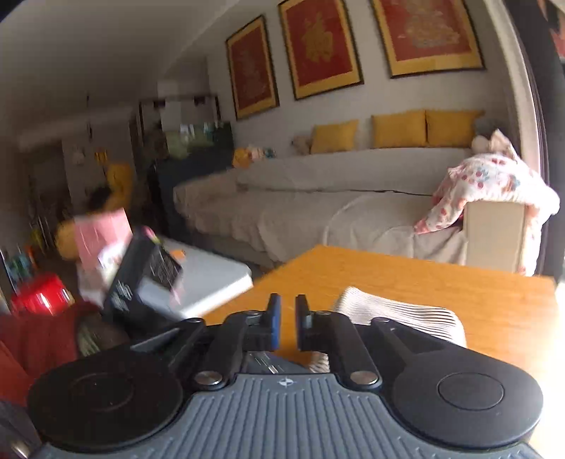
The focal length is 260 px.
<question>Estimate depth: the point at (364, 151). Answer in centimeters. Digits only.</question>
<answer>167.3</answer>
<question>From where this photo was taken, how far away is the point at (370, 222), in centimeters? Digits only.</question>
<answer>110.1</answer>
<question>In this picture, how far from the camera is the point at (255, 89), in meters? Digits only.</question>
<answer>2.401</answer>
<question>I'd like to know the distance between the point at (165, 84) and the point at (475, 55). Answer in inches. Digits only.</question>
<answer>155.5</answer>
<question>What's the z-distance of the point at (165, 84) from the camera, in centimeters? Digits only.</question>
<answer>323.0</answer>
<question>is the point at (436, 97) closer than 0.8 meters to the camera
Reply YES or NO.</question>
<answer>NO</answer>
